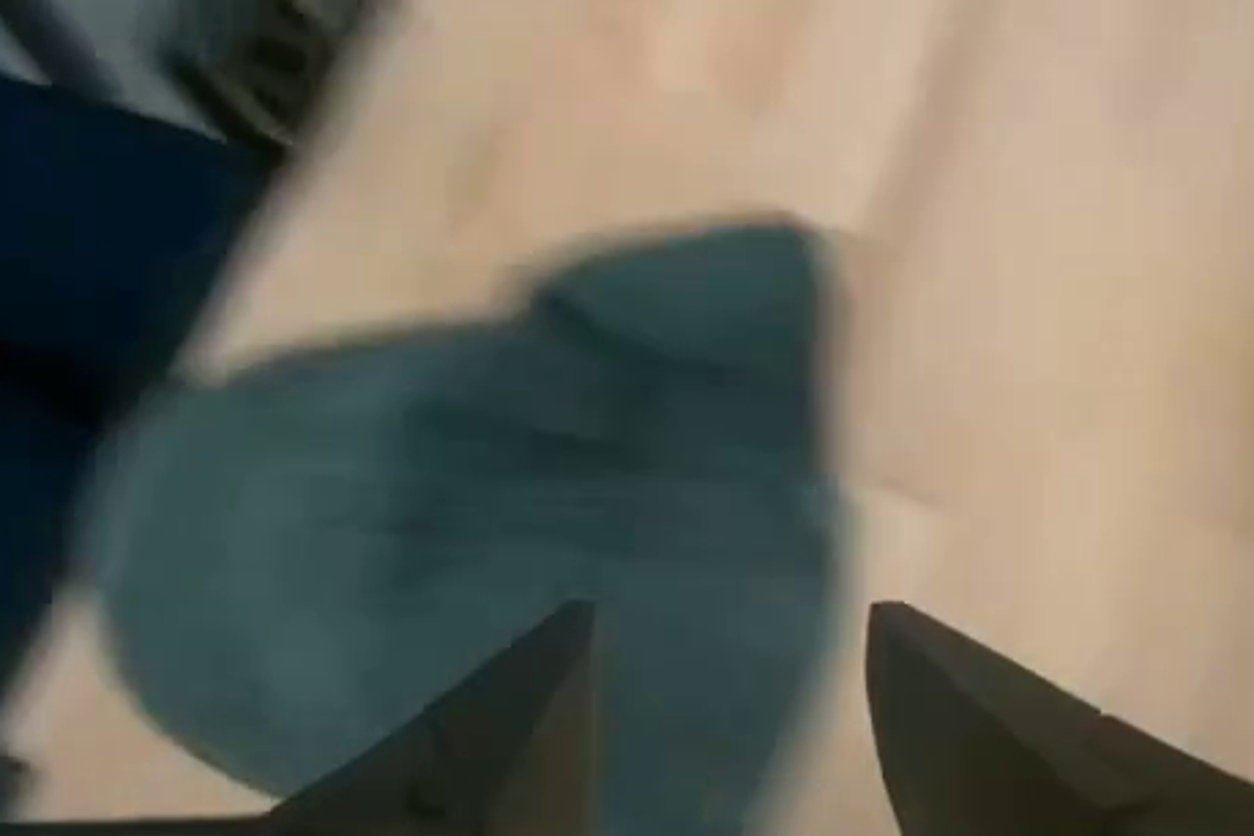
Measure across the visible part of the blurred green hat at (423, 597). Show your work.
True span ≈ 22.0 cm
Endpoints: (104, 622), (840, 566)
Span in pixels = √((840 − 104)² + (622 − 566)²) = 738 px
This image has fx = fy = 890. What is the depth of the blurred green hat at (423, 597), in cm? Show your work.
Distance from the camera = focal length × true span ÷ span in pixels = 890 × 22.0 ÷ 738 = 26.5 cm
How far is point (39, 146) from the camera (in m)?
0.327
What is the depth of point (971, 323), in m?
0.265
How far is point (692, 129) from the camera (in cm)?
29.5
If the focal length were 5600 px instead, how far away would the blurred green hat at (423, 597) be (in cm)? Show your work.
Distance from the camera = focal length × true span ÷ span in pixels = 5600 × 22.0 ÷ 738 = 166.9 cm
